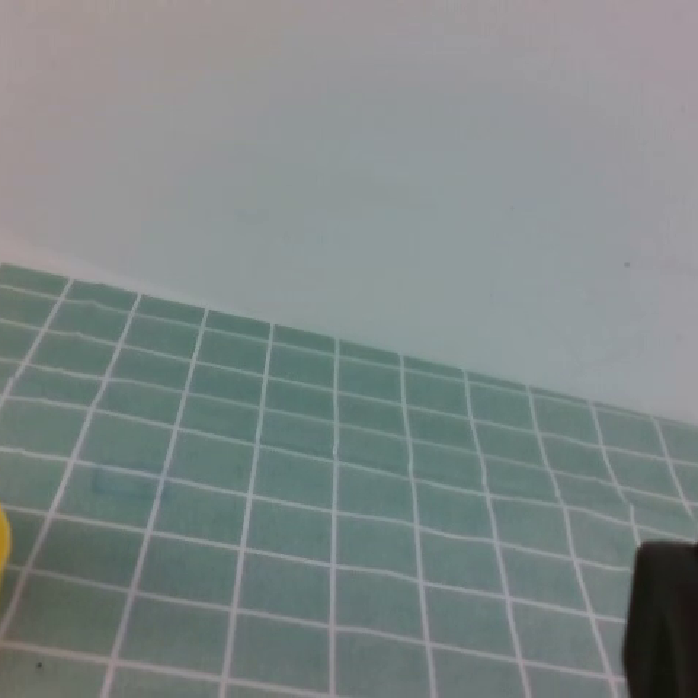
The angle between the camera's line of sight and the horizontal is 32 deg.
